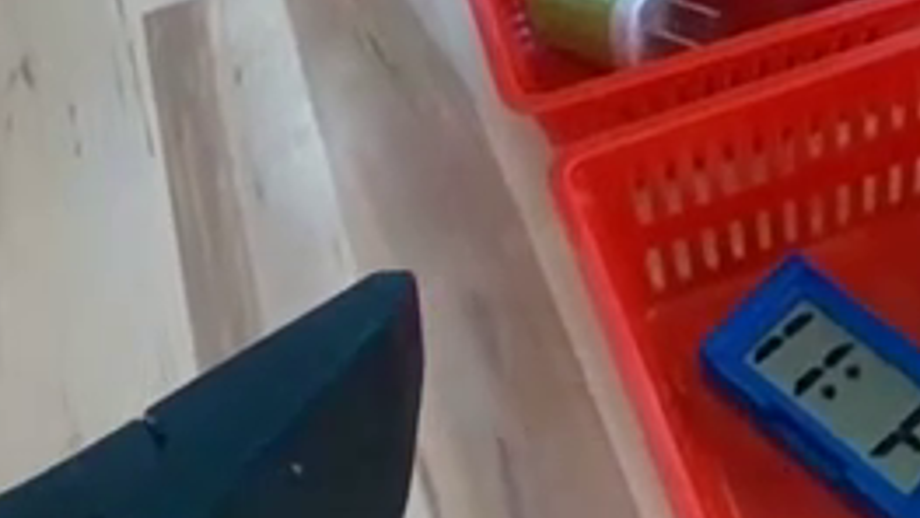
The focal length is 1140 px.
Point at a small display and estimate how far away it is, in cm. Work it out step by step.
Position in the image: (865, 386)
Edge pixels: (799, 462), (902, 333)
Apparent size = sqrt((902 - 799)^2 + (462 - 333)^2) = 165 px
Physical size ≈ 3.6 cm
Depth = focal length * physical size / apparent size = 1140 * 3.6 / 165 = 24.9 cm
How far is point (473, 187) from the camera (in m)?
0.309
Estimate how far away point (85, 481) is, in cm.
6.5
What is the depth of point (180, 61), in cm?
34.7
